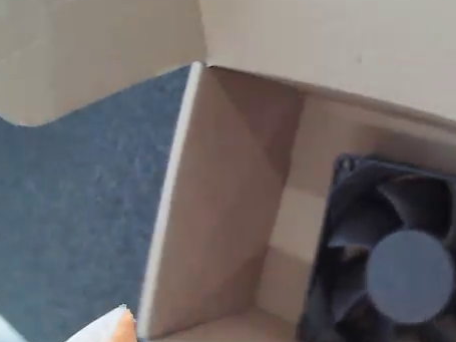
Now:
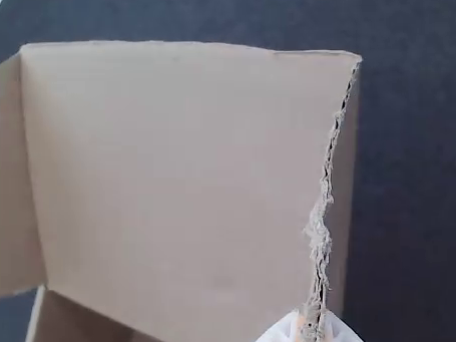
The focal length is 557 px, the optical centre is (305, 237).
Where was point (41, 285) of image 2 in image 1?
[196, 61]
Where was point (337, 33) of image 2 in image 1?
out of view
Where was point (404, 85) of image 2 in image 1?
out of view
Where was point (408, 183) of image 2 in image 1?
out of view
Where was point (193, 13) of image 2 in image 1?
out of view
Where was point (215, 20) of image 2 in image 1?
out of view
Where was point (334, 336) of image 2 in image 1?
out of view
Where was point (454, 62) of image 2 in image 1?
out of view
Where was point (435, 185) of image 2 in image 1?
out of view
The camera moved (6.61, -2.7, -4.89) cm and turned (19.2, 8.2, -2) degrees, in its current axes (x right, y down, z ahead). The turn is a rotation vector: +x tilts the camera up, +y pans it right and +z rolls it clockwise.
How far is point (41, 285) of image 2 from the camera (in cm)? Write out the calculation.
Same point in image 1: (196, 61)
Lens distortion: too large to triangulate
Depth ≈ 25.5 cm
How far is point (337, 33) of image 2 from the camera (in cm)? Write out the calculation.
Same point in image 1: out of view, so can't triangulate
Depth ≈ 34.6 cm
